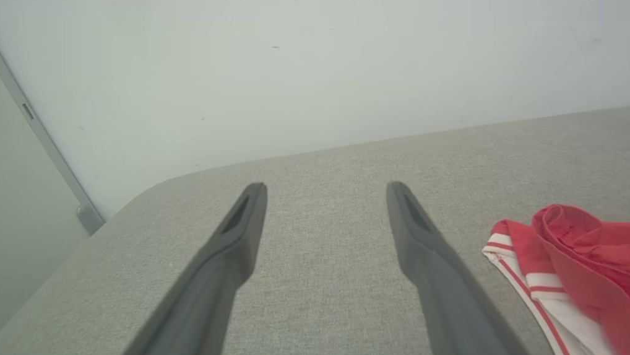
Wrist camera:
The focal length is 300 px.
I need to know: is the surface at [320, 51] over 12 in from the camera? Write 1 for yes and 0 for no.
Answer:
1
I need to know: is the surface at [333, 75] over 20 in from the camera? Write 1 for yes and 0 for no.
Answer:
1
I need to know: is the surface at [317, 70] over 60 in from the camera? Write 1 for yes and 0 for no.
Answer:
0
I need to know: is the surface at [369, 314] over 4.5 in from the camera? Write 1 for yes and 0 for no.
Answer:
1
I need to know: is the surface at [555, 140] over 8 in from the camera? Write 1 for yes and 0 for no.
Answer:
1
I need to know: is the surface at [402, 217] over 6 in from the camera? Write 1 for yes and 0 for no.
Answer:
0
